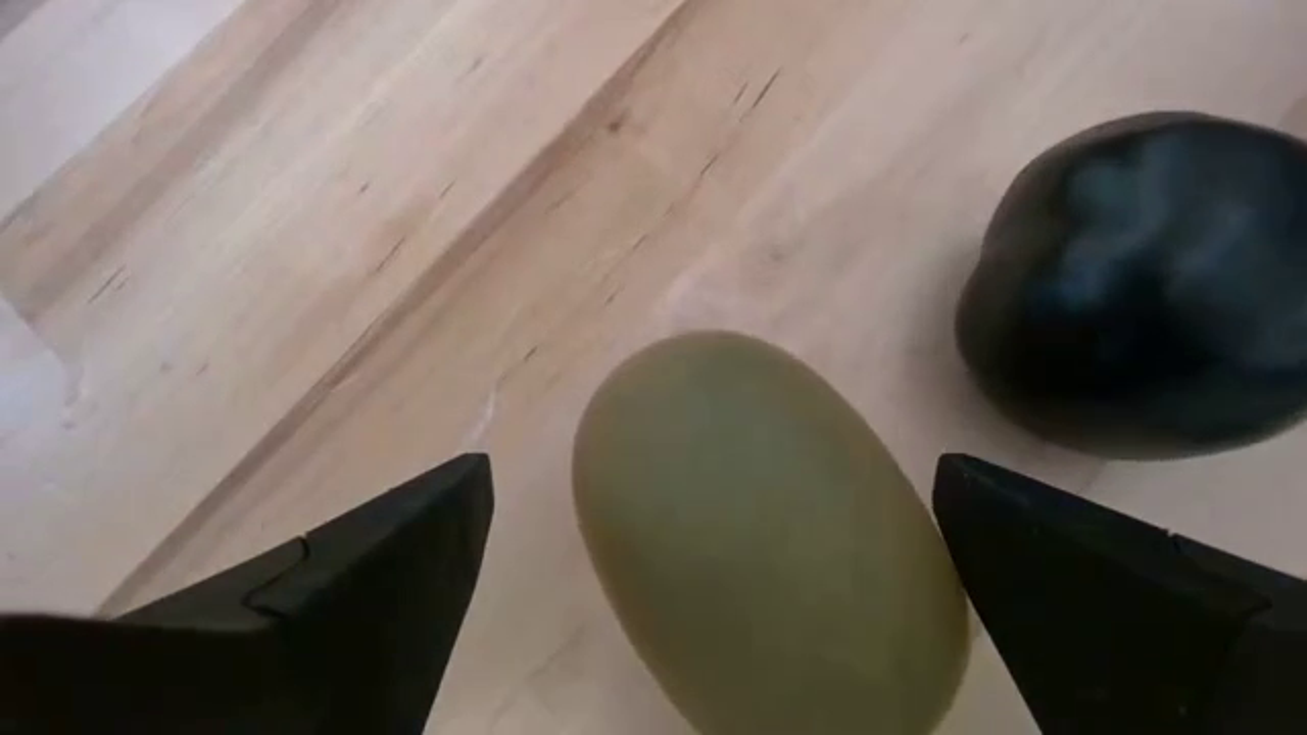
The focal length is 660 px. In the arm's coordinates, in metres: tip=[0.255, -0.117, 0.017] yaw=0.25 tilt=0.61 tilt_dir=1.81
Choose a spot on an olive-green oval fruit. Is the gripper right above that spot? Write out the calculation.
Olive-green oval fruit: pixel (768, 552)
Where the gripper would land: (720, 489)
Gap right in the picture ~ 0.006 m
Gap up in the picture ~ -0.010 m
Picture right, in the arm's axes = (cos(yaw), sin(yaw)) = (cos(0.25), sin(0.25)) = (0.969, 0.247)
Picture up, in the arm's axes = (-sin(yaw), cos(yaw)) = (-0.247, 0.969)
Move = gap right * picture right + gap up * picture up = 0.006 * (0.969, 0.247) + (-0.010) * (-0.247, 0.969) = (0.008, -0.008) m
Goal = tip + move = (0.255, -0.117) + (0.008, -0.008) = (0.263, -0.125) m
Distance to move = sqrt(0.008**2 + (-0.008)**2) = 0.011 m
Lined up (within 0.02 m)? 0.011 < 0.02, so yes
